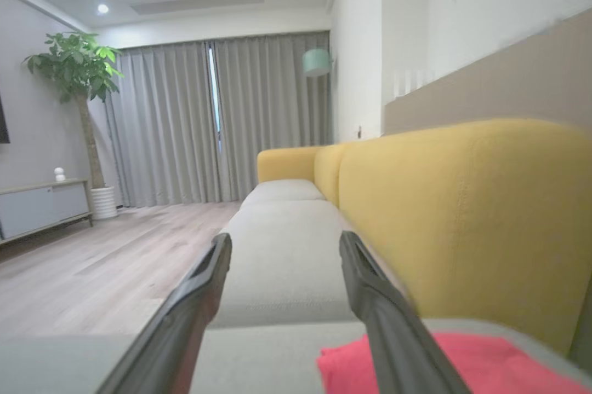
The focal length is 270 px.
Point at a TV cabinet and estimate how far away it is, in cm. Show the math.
Pixel: (1, 219)
Endpoints: (3, 190), (11, 241)
Apparent size = sqrt((11 - 3)^2 + (241 - 190)^2) = 52 px
Actual size: about 36.9 cm
Distance = focal length * actual size / apparent size = 270 * 36.9 / 52 = 191.6 cm
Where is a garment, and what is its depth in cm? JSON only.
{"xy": [479, 363], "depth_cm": 23.7}
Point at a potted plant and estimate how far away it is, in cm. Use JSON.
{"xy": [79, 71], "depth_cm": 259.0}
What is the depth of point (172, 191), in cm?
371.0
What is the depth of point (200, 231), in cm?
234.3
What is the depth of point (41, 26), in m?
2.514
